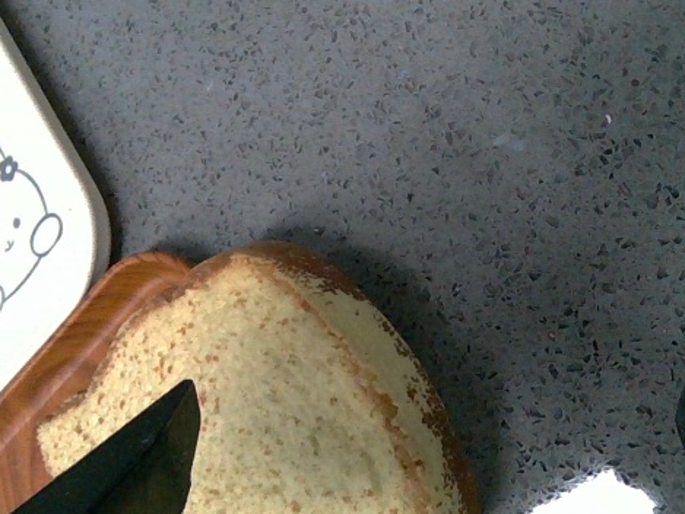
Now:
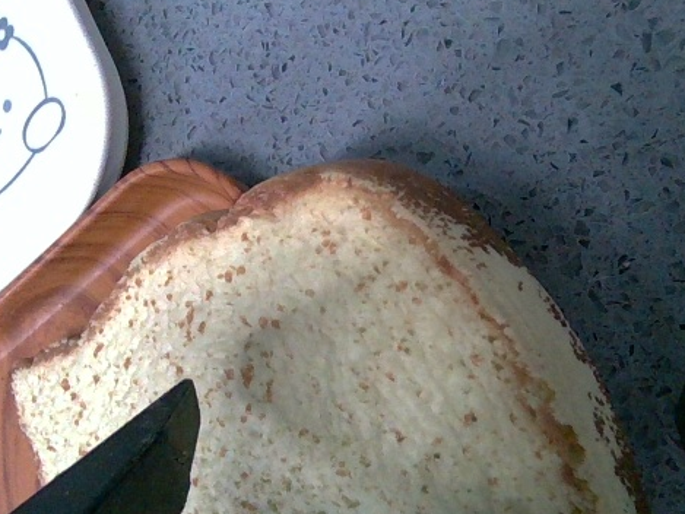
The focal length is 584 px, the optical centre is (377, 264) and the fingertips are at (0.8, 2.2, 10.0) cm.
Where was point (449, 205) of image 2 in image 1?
[313, 266]
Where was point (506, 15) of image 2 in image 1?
[360, 127]
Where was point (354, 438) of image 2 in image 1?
[271, 427]
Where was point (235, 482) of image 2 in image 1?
[203, 476]
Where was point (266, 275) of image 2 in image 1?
[206, 326]
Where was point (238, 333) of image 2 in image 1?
[194, 369]
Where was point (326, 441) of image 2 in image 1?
[255, 433]
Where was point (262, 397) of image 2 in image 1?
[213, 411]
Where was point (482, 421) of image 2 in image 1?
[340, 400]
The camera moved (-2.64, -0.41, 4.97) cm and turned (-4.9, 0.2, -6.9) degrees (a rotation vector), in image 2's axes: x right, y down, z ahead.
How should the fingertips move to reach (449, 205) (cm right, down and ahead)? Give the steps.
In image 1: (313, 266)
Lens distortion: small
Without the rotation = (313, 266) rotated by (4.9, -0.2, 6.9) degrees = (314, 208)
Parallax in x = 314 - 449 = -135 px
Pixels from centre = 314 - 377 = -63 px
Depth = (focal length * move right - pixels from centre * move ahead) / parallax = (584 * (-2.64) - (-63) * 4.97) / (-135) = (-1541.76 - (-313.11)) / (-135) = -1228.65 / (-135) = 9.1 cm
Right of the camera = (x - centre x) * depth / focal length = (449 - 377) * 9.1 / 584 = 1.1 cm
Down from the camera = (y - centre y) * depth / focal length = (205 - 264) * 9.1 / 584 = -0.9 cm
From the fingertips = (right, down, depth) - fingertips = (1.1, -0.9, 9.1) - (0.8, 2.2, 10.0) = (0.3, -3.1, -0.9) cm
Between the fingers? no
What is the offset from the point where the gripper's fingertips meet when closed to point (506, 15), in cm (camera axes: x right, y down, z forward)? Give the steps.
In image 1: (360, 127)
Lens distortion: small
Without the rotation = (360, 127) rotated by (4.9, -0.2, 6.9) degrees = (378, 72)
Parallax in x = 378 - 506 = -128 px
Pixels from centre = 378 - 377 = 1 px
Depth = (focal length * move right - pixels from centre * move ahead) / parallax = (584 * (-2.64) - 1 * 4.97) / (-128) = (-1541.76 - 4.97) / (-128) = -1546.73 / (-128) = 12.1 cm
Right of the camera = (x - centre x) * depth / focal length = (506 - 377) * 12.1 / 584 = 2.7 cm
Down from the camera = (y - centre y) * depth / focal length = (15 - 264) * 12.1 / 584 = -5.2 cm
From the fingertips = (right, down, depth) - fingertips = (2.7, -5.2, 12.1) - (0.8, 2.2, 10.0) = (1.9, -7.4, 2.1) cm
Between the fingers? no
